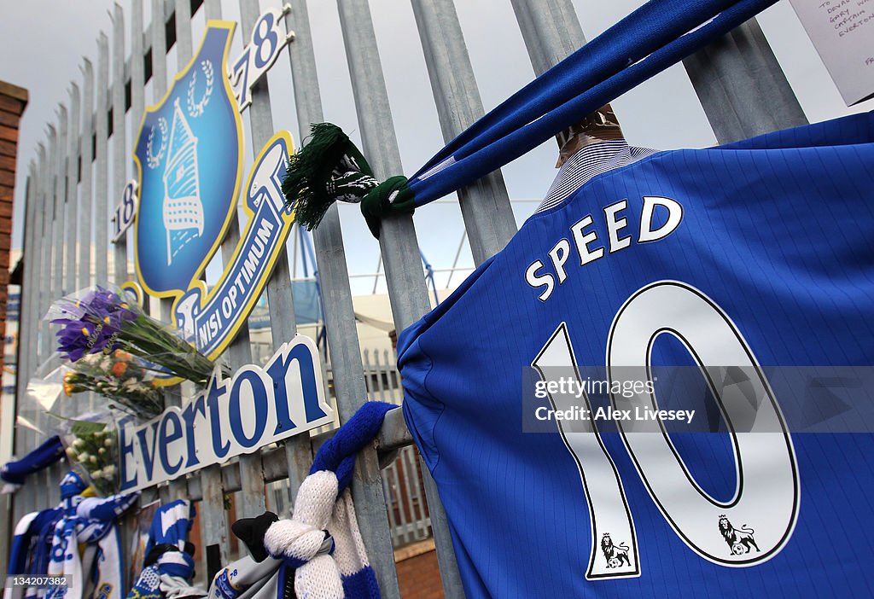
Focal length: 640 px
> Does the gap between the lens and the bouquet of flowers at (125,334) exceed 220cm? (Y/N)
N.
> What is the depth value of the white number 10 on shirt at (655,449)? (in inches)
Approx. 25.3in.
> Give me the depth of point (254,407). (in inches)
Approx. 47.0in.
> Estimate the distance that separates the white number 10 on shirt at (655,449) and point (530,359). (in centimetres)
Approx. 16.8cm.
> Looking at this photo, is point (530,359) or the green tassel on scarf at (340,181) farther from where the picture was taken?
The green tassel on scarf at (340,181).
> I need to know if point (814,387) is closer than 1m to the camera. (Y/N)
Y.
